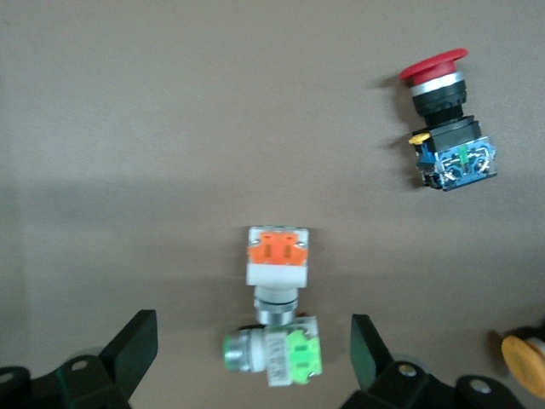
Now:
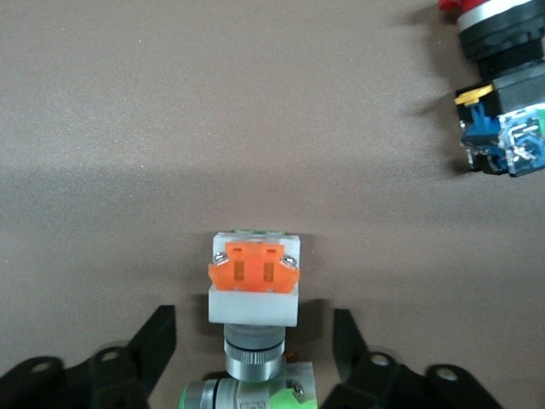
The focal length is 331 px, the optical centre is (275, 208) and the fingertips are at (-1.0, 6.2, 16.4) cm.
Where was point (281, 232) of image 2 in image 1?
[294, 226]
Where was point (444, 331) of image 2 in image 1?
[407, 296]
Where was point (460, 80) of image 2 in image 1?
[416, 125]
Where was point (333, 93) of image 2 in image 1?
[329, 132]
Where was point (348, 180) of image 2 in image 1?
[340, 191]
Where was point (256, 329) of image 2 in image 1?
[278, 290]
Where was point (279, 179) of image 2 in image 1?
[292, 190]
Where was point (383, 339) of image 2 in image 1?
[364, 303]
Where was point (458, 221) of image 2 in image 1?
[416, 219]
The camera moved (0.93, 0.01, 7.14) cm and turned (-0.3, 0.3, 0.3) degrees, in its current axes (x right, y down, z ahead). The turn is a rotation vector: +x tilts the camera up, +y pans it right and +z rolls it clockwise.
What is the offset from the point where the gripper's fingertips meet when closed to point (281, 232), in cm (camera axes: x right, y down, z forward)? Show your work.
Same point in image 1: (294, 226)
Lens distortion: small, but there's too little parallax to triangulate reliably
Estimated depth ~ 15.7 cm
Right of the camera = (x - centre x) * depth / focal length = (281 - 275) * 15.7 / 331 = 0.3 cm
Down from the camera = (y - centre y) * depth / focal length = (232 - 208) * 15.7 / 331 = 1.1 cm
From the fingertips = (right, down, depth) - fingertips = (0.3, 1.1, 15.7) - (-1.0, 6.2, 16.4) = (1.3, -5.1, -0.7) cm
Would the fingertips close on that exact spot? no
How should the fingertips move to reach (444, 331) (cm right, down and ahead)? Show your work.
Same point in image 1: (407, 296)
Lens distortion: small
Corrected for the turn = (407, 296) rotated by (0.3, -0.3, -0.3) degrees = (405, 293)
Shift in x = 405 - 444 = -39 px
Pixels from centre = 405 - 275 = 130 px
Depth = (focal length * move right - pixels from centre * move ahead) / shift = (331 * 0.93 - 130 * 7.14) / (-39) = (307.83 - 928.2) / (-39) = -620.37 / (-39) = 15.9 cm
Right of the camera = (x - centre x) * depth / focal length = (444 - 275) * 15.9 / 331 = 8.1 cm
Down from the camera = (y - centre y) * depth / focal length = (331 - 208) * 15.9 / 331 = 5.9 cm
From the fingertips = (right, down, depth) - fingertips = (8.1, 5.9, 15.9) - (-1.0, 6.2, 16.4) = (9.1, -0.3, -0.5) cm
Would the fingertips close on that exact spot? no
